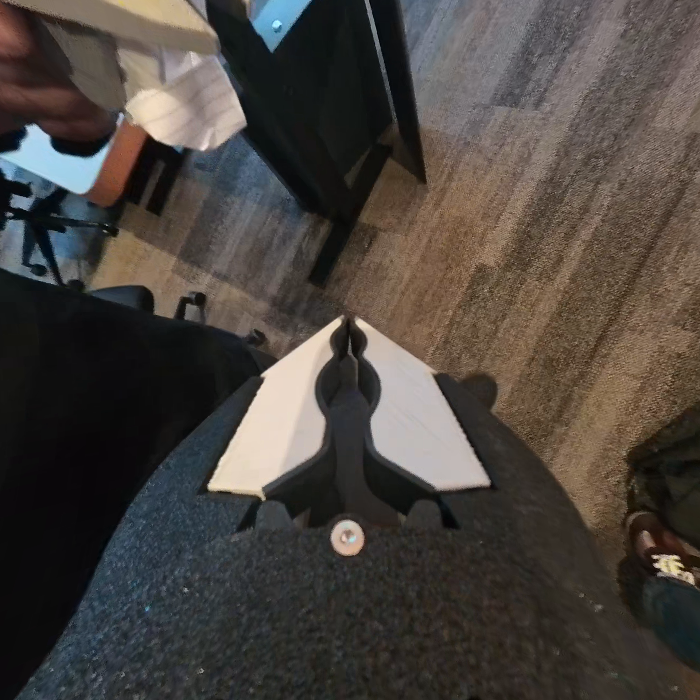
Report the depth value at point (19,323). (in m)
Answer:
0.164 meters.
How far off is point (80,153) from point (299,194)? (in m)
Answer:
0.957 meters.
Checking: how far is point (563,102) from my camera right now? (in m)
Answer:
0.895 meters.
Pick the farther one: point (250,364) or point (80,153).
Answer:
Point (250,364).
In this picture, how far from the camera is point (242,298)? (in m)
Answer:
1.233 meters.
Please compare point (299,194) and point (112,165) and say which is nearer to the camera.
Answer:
Point (112,165).
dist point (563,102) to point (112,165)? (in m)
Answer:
1.204 meters.
